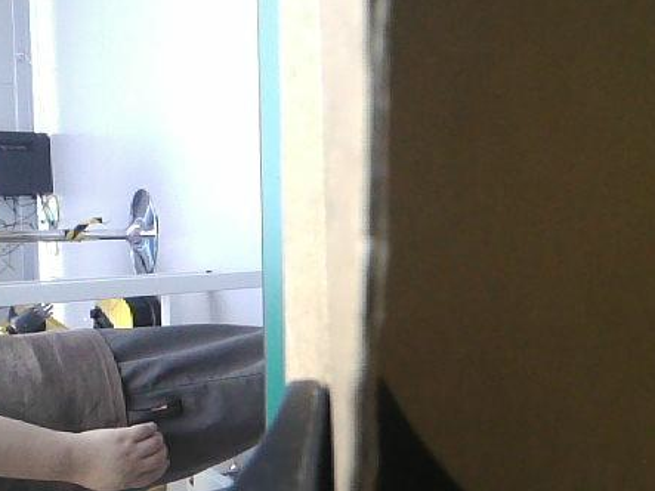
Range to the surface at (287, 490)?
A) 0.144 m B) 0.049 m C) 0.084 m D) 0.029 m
C
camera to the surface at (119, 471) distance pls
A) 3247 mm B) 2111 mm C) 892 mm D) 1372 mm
C
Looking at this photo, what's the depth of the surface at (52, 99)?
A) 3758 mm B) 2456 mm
A
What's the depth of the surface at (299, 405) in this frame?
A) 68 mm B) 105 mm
B
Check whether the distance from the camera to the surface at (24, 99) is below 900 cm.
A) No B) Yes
B
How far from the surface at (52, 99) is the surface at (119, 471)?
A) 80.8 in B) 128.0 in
B
